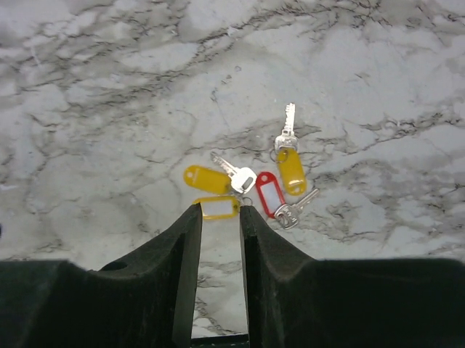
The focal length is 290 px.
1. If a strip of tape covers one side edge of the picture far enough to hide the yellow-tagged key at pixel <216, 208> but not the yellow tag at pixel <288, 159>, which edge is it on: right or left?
left
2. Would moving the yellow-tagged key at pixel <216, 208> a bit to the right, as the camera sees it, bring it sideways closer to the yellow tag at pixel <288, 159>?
yes
